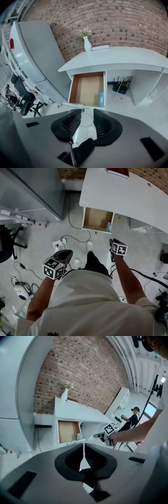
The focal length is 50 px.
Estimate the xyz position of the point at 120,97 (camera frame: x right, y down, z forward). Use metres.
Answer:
(0.677, 0.250, 0.785)

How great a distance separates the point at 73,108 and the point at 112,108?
73.5cm

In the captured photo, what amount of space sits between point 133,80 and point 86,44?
1.036 metres

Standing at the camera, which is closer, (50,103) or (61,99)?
(61,99)

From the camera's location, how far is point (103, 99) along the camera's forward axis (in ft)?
1.014

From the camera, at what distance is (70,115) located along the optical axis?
74mm

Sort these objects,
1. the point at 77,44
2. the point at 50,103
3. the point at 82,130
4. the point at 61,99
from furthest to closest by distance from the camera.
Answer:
the point at 50,103 > the point at 61,99 > the point at 77,44 > the point at 82,130

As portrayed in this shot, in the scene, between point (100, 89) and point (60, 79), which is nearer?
point (100, 89)

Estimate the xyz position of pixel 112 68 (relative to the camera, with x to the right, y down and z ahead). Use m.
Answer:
(0.175, -0.098, 0.277)

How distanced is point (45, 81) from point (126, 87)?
1.378m

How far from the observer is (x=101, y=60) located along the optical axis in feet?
0.960

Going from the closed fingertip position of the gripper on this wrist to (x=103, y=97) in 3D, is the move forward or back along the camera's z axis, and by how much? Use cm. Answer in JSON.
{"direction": "forward", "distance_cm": 20.1}

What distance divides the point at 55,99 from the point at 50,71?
2.194 ft

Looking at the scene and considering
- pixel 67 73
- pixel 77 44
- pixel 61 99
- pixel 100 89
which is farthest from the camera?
pixel 67 73

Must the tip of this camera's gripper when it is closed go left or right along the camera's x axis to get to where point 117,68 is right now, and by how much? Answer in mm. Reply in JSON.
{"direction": "right", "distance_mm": 208}

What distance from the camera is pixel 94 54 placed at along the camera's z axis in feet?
1.451

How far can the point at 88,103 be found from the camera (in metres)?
0.448

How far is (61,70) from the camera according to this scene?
37.3 cm

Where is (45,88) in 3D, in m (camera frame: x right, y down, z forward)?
(-0.654, 0.078, 0.724)

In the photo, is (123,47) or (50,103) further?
(50,103)

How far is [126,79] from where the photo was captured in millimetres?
818

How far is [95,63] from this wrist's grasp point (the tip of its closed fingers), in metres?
0.259

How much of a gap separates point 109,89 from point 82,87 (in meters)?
0.718

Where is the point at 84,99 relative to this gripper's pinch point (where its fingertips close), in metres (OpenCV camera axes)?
(0.005, 0.102, 0.367)

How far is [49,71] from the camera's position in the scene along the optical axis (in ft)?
2.042

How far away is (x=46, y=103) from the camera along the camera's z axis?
1159 mm

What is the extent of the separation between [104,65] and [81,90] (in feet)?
1.130
